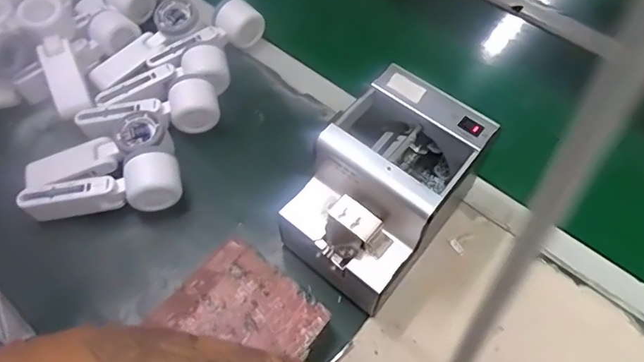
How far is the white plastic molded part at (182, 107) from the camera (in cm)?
59.4
